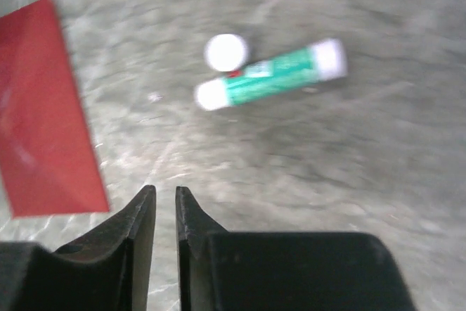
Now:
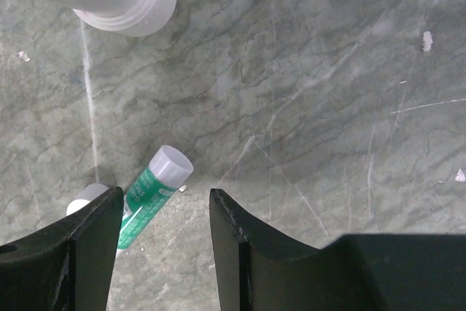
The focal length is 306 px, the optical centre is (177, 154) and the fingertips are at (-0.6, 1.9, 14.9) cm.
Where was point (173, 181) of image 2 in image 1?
[320, 71]
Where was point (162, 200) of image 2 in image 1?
[299, 83]
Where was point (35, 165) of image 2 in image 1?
out of view
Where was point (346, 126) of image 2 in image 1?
out of view
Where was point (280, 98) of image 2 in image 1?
out of view
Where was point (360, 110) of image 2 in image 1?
out of view
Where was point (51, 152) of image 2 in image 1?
out of view
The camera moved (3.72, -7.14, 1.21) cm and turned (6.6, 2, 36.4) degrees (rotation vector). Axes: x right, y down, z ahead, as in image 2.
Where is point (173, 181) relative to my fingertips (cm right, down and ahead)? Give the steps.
Match in image 1: (320, 71)
Lens distortion: small
Without the rotation = (320, 71) rotated by (-6.6, -2, -36.4) degrees = (240, 45)
Disparity in y = 45 − 181 = -136 px
Pixels from centre = 45 − 154 = -109 px
Depth = (focal length × move down − pixels from centre × move ahead) ÷ disparity = (306 × (-7.14) − (-109) × 1.21) ÷ (-136) = (-2184.84 − (-131.89)) ÷ (-136) = -2052.95 ÷ (-136) = 15.1 cm
Right of the camera = (x − centre x) × depth ÷ focal length = (173 − 177) × 15.1 ÷ 306 = -0.2 cm
Down from the camera = (y − centre y) × depth ÷ focal length = (181 − 154) × 15.1 ÷ 306 = 1.3 cm
From the fingertips = (right, down, depth) − fingertips = (-0.2, 1.3, 15.1) − (-0.6, 1.9, 14.9) = (0.4, -0.6, 0.2) cm
If I closed now, would that point be between the fingertips? yes
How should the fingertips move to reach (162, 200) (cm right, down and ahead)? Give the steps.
Match in image 1: (299, 83)
Lens distortion: small
Without the rotation = (299, 83) rotated by (-6.6, -2, -36.4) degrees = (232, 65)
Disparity in y = 65 − 200 = -135 px
Pixels from centre = 65 − 154 = -89 px
Depth = (focal length × move down − pixels from centre × move ahead) ÷ disparity = (306 × (-7.14) − (-89) × 1.21) ÷ (-135) = (-2184.84 − (-107.69)) ÷ (-135) = -2077.15 ÷ (-135) = 15.4 cm
Right of the camera = (x − centre x) × depth ÷ focal length = (162 − 177) × 15.4 ÷ 306 = -0.8 cm
Down from the camera = (y − centre y) × depth ÷ focal length = (200 − 154) × 15.4 ÷ 306 = 2.3 cm
From the fingertips = (right, down, depth) − fingertips = (-0.8, 2.3, 15.4) − (-0.6, 1.9, 14.9) = (-0.2, 0.4, 0.5) cm
If I closed now, would that point be between the fingertips? yes
